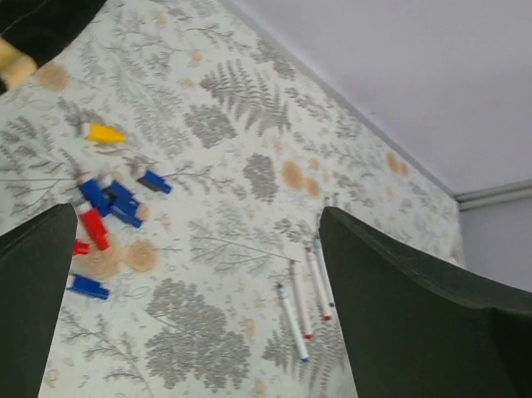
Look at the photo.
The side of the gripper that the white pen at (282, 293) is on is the right.
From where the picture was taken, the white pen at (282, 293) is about forty-seven centimetres away.
